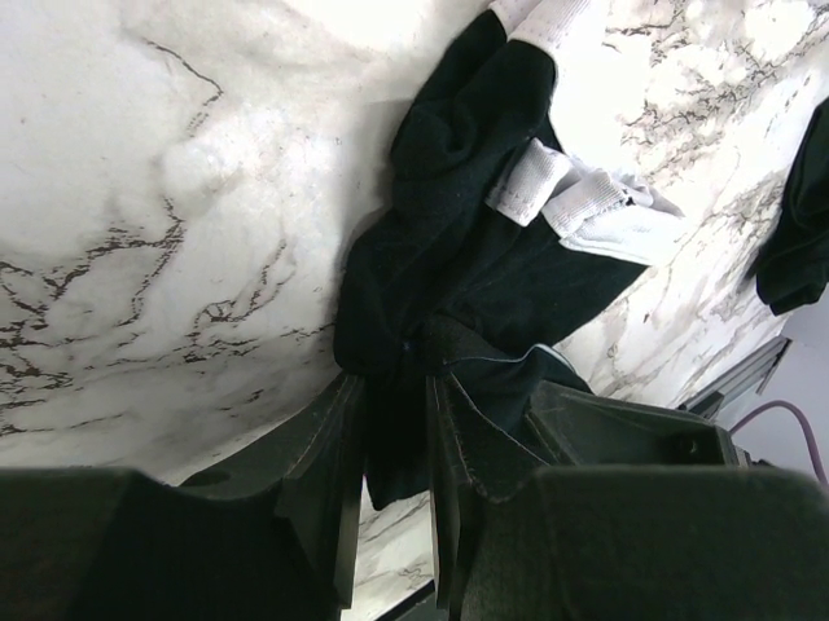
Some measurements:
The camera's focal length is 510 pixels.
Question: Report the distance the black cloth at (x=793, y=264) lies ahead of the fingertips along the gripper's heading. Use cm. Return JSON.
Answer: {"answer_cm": 18.5}

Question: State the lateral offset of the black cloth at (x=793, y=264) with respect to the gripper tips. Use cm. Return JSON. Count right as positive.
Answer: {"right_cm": 28.3}

